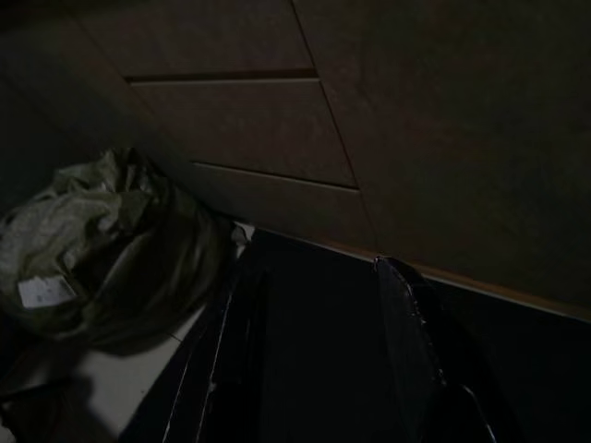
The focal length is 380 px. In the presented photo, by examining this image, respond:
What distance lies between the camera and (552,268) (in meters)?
0.576

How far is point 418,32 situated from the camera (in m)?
0.389

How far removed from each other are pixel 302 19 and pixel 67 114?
89.2 cm

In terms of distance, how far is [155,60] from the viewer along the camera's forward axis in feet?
2.154

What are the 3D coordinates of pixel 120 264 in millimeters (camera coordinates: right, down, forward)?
(-390, 113, 843)

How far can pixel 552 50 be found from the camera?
34.1 centimetres

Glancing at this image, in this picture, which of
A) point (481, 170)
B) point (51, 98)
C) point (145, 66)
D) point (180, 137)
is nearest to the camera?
point (481, 170)

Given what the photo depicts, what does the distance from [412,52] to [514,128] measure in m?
0.146

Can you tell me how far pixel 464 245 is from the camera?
0.639 meters

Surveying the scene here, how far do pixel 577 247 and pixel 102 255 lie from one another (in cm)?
87.9

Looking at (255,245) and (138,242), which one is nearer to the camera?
(138,242)

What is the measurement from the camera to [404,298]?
85 millimetres

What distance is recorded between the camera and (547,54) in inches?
13.64

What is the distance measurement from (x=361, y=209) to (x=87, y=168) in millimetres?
693

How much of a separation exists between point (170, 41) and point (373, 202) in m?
0.430

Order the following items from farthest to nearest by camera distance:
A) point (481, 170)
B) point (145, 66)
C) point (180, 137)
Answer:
point (180, 137) > point (145, 66) > point (481, 170)

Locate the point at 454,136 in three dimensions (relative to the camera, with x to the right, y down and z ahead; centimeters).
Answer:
(20.4, -9.9, 46.9)

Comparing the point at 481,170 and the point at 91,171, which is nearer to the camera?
the point at 481,170

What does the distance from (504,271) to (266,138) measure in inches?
18.91

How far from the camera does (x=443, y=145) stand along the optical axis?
0.489 meters

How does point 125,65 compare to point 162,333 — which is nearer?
point 125,65

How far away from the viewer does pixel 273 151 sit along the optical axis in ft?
2.289

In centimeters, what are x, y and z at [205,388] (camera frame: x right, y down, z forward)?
(-1.5, 3.0, 6.5)
